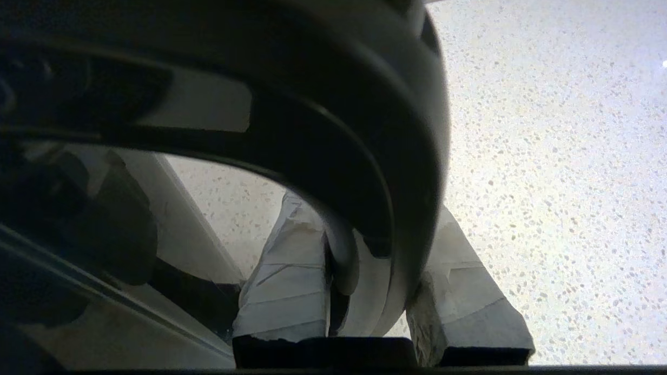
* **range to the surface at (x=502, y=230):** 10 inches
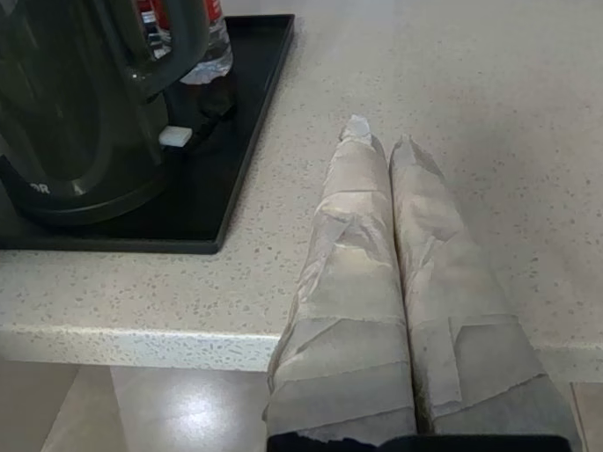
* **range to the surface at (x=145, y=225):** 16 inches
